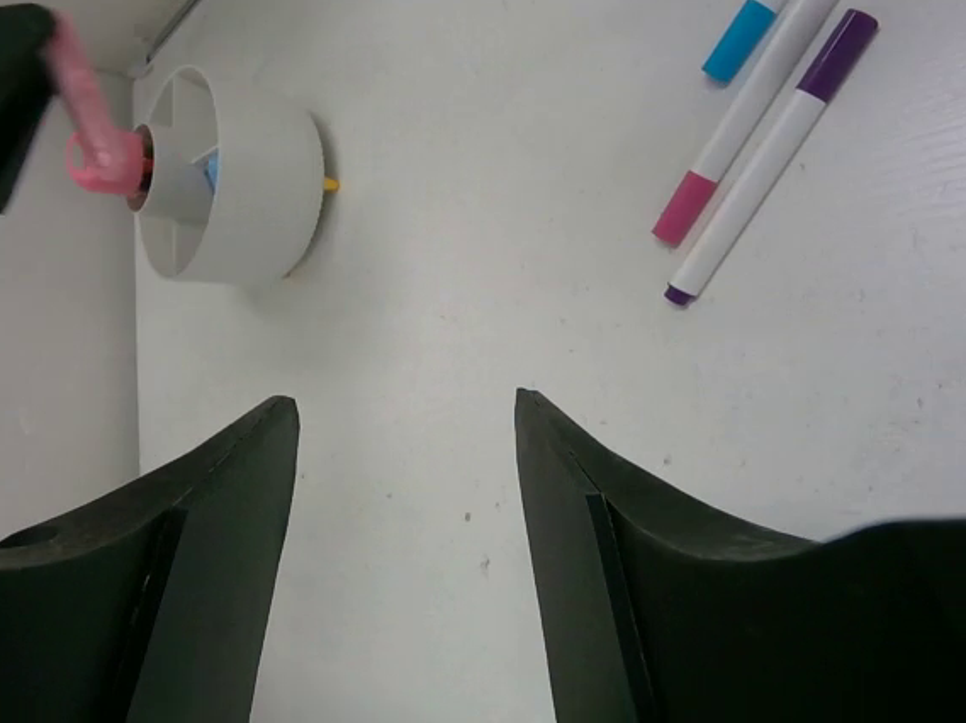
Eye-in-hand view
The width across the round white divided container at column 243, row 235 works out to 11.1 cm.
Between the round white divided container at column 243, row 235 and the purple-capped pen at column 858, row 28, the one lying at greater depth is the round white divided container.
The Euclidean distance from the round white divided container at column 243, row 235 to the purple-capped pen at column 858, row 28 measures 35.8 cm.
